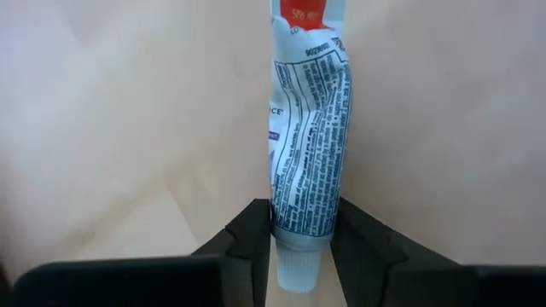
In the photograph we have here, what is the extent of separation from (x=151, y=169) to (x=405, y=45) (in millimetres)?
131

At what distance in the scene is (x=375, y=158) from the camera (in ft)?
0.367

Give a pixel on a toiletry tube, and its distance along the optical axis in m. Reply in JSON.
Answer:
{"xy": [306, 137], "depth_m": 0.088}

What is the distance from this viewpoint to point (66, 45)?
0.162m

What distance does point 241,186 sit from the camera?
0.128 metres

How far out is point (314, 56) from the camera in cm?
8.2

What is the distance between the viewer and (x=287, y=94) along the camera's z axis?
0.296ft

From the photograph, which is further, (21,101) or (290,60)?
(21,101)

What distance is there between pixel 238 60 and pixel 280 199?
0.074m

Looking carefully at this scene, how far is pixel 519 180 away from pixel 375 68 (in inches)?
2.60

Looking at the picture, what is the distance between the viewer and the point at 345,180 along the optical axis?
0.378 feet

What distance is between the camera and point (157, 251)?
140 mm

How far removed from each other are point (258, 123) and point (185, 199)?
0.172 ft

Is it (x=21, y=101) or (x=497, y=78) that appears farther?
(x=21, y=101)

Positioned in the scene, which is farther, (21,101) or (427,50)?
(21,101)

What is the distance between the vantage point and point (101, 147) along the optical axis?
0.152 metres

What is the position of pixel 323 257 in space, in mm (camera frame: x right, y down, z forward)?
(21, 43, 117)

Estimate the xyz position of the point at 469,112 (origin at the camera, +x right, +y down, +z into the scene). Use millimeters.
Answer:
(73, -17, 103)
